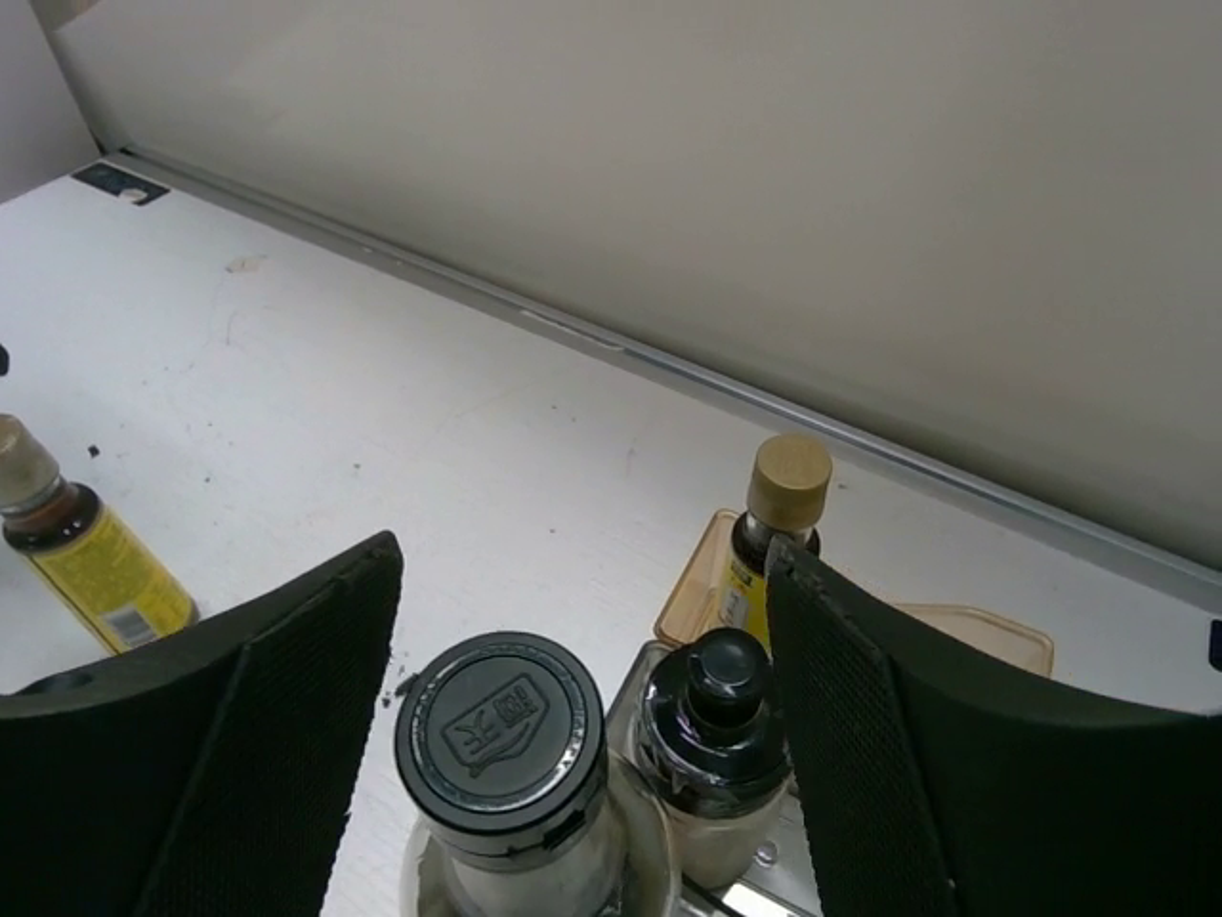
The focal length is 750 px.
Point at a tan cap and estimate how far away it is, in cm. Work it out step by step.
Location: (791, 472)
Opposite edges: (754, 474), (824, 489)
Apparent size = √((824 − 754)² + (489 − 474)²) = 72 px
Real size ≈ 2.6 cm
Depth = focal length × real size / apparent size = 750 × 2.6 / 72 = 27.1 cm
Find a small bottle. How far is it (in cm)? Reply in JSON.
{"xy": [79, 545], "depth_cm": 31.5}
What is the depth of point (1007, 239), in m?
0.39
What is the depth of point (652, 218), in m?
0.50
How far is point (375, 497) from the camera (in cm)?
45.7
